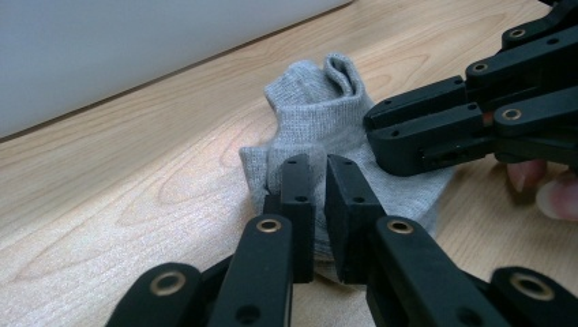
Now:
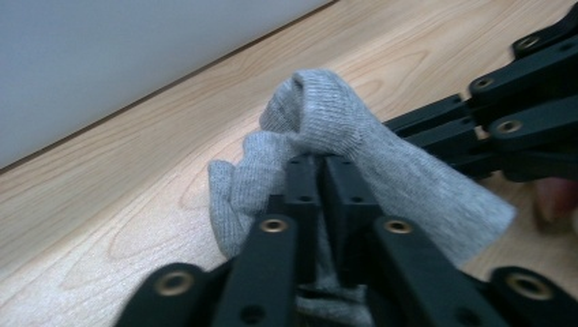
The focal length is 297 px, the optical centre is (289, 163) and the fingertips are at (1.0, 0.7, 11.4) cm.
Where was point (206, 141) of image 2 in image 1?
[240, 111]
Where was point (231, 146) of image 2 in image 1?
[263, 117]
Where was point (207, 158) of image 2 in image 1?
[242, 127]
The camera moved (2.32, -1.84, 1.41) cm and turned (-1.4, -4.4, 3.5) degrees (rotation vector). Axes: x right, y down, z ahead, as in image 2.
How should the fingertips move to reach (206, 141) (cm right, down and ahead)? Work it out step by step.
Match in image 1: (240, 111)
Lens distortion: small
With the camera's turn undone = (240, 111) rotated by (1.4, 4.4, -3.5) degrees = (260, 106)
Shift in x = 260 − 206 = 54 px
Pixels from centre = 260 − 289 = -29 px
Depth = (focal length × move right − pixels from centre × move ahead) / shift = (297 × 2.32 − (-29) × 1.41) / 54 = (689.04 − (-40.89)) / 54 = 729.93 / 54 = 13.5 cm
Right of the camera = (x − centre x) × depth / focal length = (206 − 289) × 13.5 / 297 = -3.8 cm
Down from the camera = (y − centre y) × depth / focal length = (141 − 163) × 13.5 / 297 = -1.0 cm
From the fingertips = (right, down, depth) − fingertips = (-3.8, -1.0, 13.5) − (1.0, 0.7, 11.4) = (-4.8, -1.7, 2.1) cm
Would the fingertips close on that exact spot? no
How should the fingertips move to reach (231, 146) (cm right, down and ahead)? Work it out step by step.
Match in image 1: (263, 117)
Lens distortion: small
With the camera's turn undone = (263, 117) rotated by (1.4, 4.4, -3.5) degrees = (283, 111)
Shift in x = 283 − 231 = 52 px
Pixels from centre = 283 − 289 = -6 px
Depth = (focal length × move right − pixels from centre × move ahead) / shift = (297 × 2.32 − (-6) × 1.41) / 52 = (689.04 − (-8.46)) / 52 = 697.5 / 52 = 13.4 cm
Right of the camera = (x − centre x) × depth / focal length = (231 − 289) × 13.4 / 297 = -2.6 cm
Down from the camera = (y − centre y) × depth / focal length = (146 − 163) × 13.4 / 297 = -0.8 cm
From the fingertips = (right, down, depth) − fingertips = (-2.6, -0.8, 13.4) − (1.0, 0.7, 11.4) = (-3.6, -1.5, 2.0) cm
Would the fingertips close on that exact spot? no
